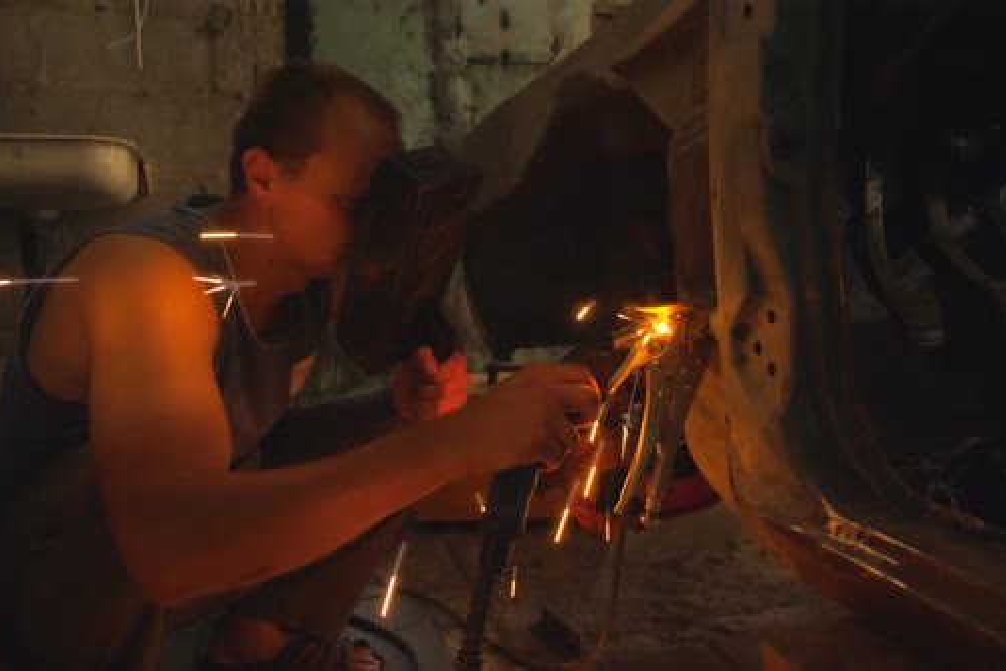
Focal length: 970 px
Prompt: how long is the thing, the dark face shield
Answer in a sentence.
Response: The estimate for the length of the dark face shield is 0.31 m.

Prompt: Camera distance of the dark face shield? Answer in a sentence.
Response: Along the camera's viewing axis, the dark face shield is 1.26 m out.

